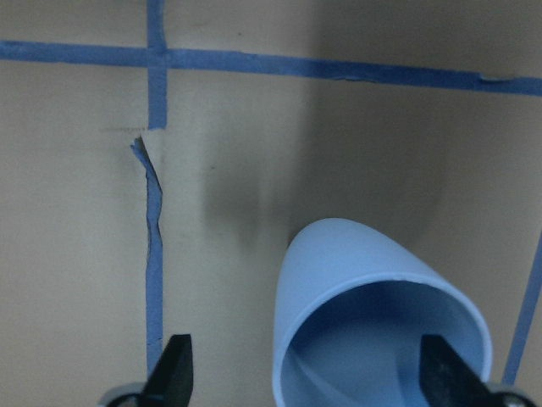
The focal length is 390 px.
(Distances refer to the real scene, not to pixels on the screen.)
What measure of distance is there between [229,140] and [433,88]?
0.12 m

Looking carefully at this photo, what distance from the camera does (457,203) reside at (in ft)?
0.78

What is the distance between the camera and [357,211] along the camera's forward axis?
235 millimetres

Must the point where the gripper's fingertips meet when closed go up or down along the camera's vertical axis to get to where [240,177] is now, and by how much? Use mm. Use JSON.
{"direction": "up", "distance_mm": 73}

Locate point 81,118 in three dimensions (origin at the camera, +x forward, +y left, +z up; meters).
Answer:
(0.213, 0.104, 0.047)

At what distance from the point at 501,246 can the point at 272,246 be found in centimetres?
14.4

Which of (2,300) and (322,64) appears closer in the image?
(322,64)

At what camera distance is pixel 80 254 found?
234 mm

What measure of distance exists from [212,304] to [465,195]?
0.551 feet

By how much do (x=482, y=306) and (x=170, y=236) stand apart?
205 millimetres

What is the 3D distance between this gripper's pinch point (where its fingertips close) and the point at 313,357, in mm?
42

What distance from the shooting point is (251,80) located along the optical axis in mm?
212

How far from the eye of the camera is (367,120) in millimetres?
221

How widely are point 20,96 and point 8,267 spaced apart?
10.1 cm

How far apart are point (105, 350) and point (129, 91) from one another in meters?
0.16

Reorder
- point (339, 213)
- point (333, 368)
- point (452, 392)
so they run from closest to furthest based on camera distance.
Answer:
point (452, 392), point (333, 368), point (339, 213)

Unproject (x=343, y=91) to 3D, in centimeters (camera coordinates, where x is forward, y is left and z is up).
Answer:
(21.6, -3.9, 6.2)

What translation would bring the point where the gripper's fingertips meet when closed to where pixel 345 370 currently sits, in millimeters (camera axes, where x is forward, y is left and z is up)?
(30, -22, -23)

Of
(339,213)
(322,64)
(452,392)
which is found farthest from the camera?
(339,213)

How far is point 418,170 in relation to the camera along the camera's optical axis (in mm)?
230

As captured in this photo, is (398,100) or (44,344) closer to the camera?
(398,100)

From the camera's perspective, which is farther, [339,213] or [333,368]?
[339,213]

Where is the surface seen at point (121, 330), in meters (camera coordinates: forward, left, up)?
(0.248, 0.096, -0.079)

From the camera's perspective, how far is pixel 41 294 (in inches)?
9.43

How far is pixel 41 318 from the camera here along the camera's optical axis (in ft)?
0.80

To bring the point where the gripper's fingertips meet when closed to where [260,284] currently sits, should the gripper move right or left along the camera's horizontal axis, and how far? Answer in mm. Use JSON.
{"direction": "left", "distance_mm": 20}

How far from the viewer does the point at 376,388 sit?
0.587 feet
